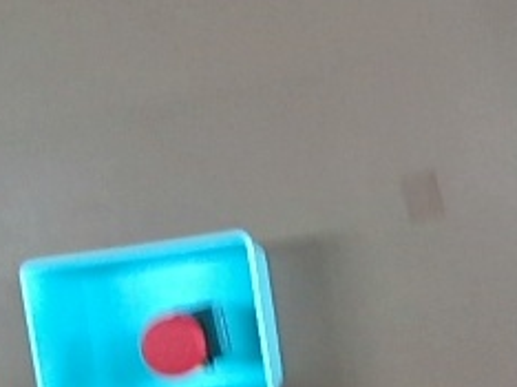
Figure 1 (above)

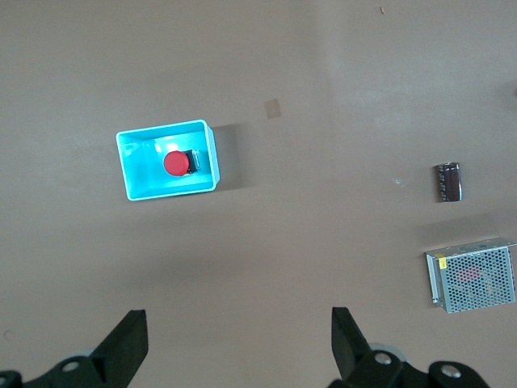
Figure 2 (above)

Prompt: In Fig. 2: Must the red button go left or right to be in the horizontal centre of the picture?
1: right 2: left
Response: 1

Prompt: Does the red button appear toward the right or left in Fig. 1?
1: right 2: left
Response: 2

